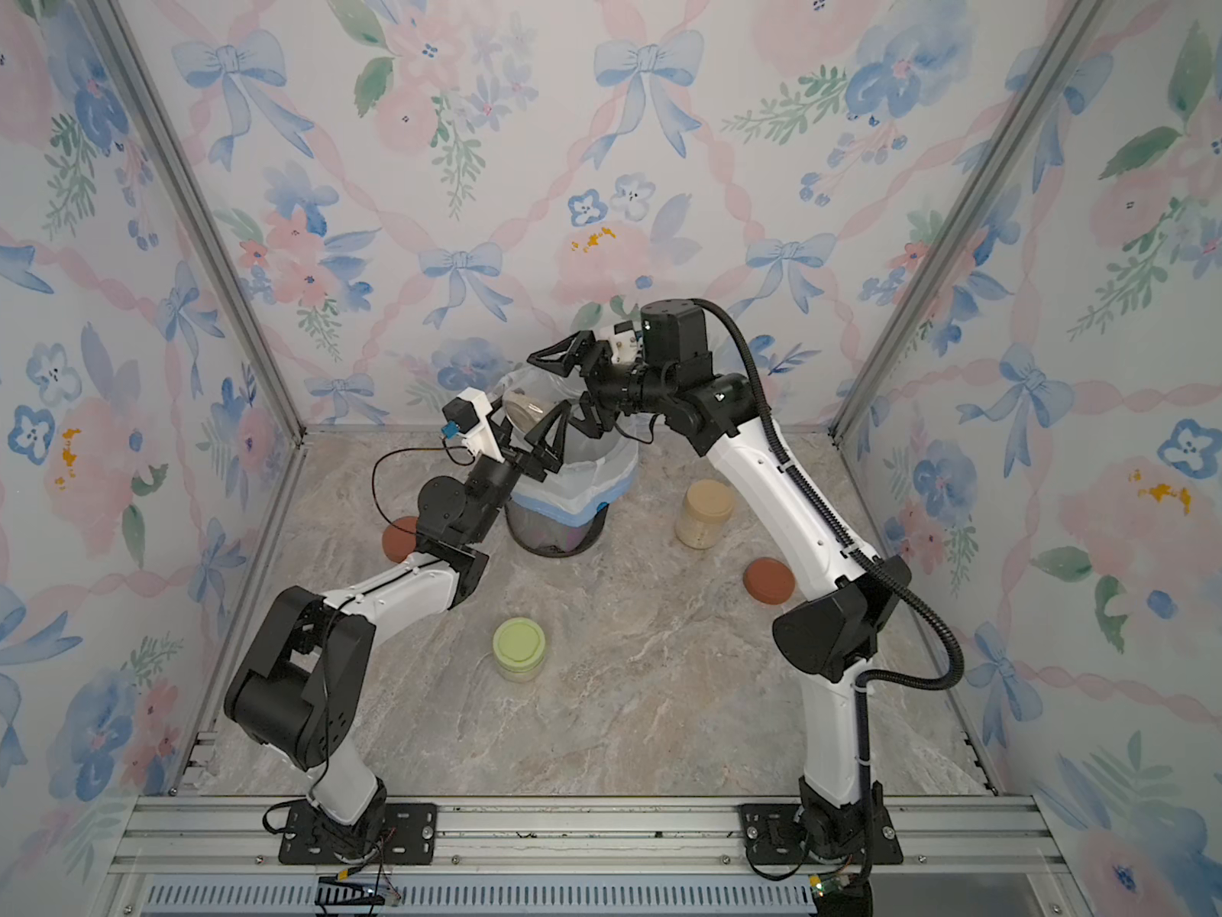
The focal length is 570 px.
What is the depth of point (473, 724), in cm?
85.2
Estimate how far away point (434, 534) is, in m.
0.622
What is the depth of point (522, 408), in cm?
70.2
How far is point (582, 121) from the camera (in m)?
0.821
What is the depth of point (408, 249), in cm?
96.2
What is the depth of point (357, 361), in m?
1.138
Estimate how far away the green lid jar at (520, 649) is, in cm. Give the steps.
Edge pixels: (520, 615), (520, 683)
True span ≈ 10.1 cm
Apparent span = 683 - 615 = 68 px
Depth = focal length * true span / apparent span = 570 * 10.1 / 68 = 84.7 cm
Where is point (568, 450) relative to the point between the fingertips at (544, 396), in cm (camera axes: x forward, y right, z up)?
-2.6, 3.0, -7.1
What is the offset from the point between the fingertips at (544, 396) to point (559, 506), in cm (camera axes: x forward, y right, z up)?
10.6, 2.4, -14.4
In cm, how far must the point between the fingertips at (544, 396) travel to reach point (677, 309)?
20.5
